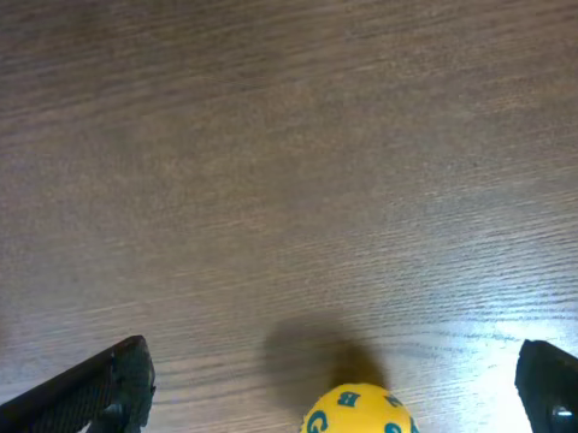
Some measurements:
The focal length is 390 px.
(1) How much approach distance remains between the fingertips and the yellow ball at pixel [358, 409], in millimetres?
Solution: ~64 mm
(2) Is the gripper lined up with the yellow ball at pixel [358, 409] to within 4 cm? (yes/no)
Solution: no
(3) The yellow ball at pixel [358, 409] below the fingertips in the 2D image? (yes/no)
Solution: yes
